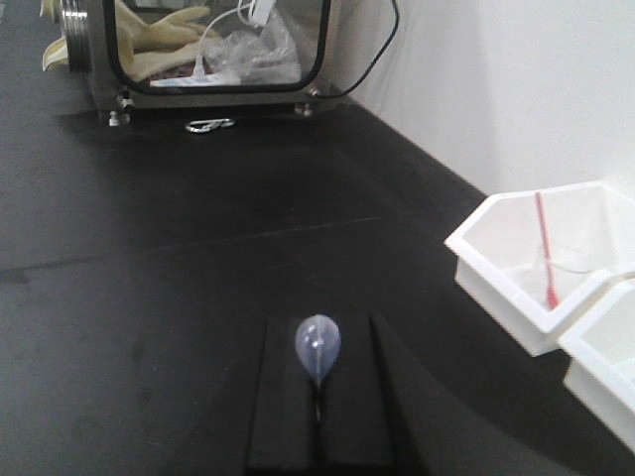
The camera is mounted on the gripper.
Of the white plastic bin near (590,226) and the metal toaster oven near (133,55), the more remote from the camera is the metal toaster oven.
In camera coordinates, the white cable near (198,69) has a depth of 913 millimetres.
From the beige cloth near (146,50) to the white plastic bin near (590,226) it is 875 millimetres.
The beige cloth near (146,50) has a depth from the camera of 1010 millimetres.
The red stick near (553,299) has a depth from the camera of 561 millimetres.
